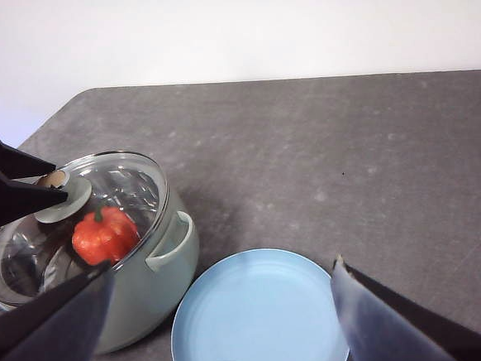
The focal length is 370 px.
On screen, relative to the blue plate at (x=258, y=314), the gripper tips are higher.
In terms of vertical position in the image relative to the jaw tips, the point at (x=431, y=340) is further down.
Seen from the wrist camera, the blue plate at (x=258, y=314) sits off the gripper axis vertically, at 0.215 m down.
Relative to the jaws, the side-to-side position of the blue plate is 0.042 m to the right.
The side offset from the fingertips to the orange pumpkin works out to 0.144 m to the left.
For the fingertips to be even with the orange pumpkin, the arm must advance 0.302 m.
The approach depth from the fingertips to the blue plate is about 0.245 m.
